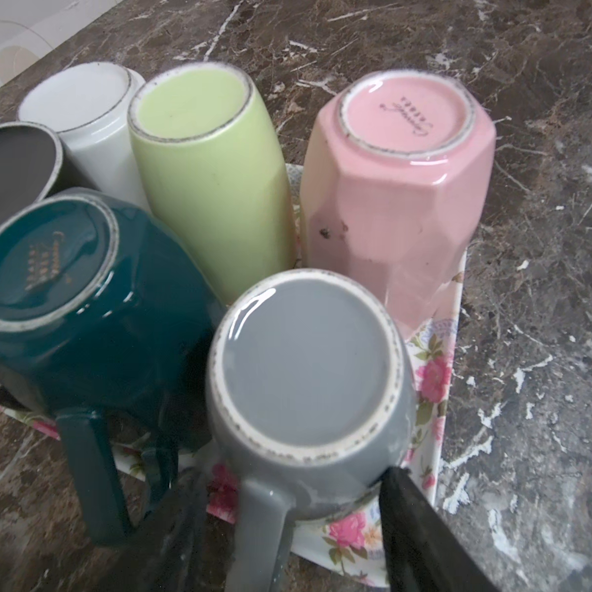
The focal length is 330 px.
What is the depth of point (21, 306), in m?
0.09
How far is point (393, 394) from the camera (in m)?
0.08
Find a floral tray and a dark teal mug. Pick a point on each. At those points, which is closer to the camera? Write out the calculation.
Floral tray: pixel (341, 545), depth ≈ 15.0 cm
Dark teal mug: pixel (87, 307), depth ≈ 9.3 cm
Comparison: 9.3 < 15.0
Answer: dark teal mug
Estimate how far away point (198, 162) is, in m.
0.14
